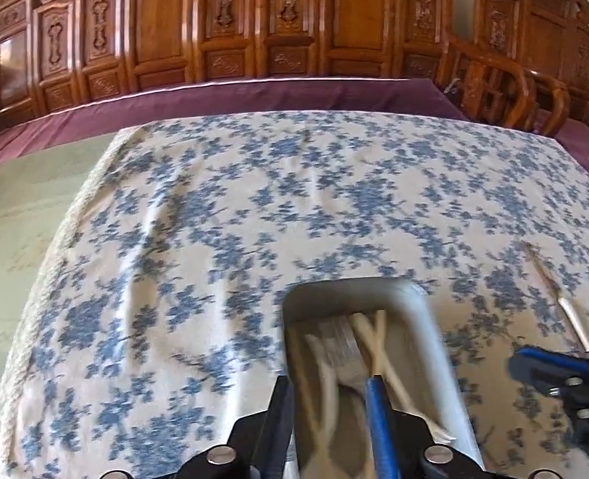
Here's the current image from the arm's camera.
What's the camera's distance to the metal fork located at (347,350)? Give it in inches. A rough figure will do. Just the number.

11

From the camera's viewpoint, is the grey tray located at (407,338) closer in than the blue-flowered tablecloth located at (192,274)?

yep

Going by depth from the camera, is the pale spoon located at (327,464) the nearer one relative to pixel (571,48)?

yep

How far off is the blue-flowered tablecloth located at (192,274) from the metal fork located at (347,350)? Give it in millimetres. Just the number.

183

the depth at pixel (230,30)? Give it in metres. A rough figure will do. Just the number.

1.11

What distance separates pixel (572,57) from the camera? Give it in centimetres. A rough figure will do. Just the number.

109

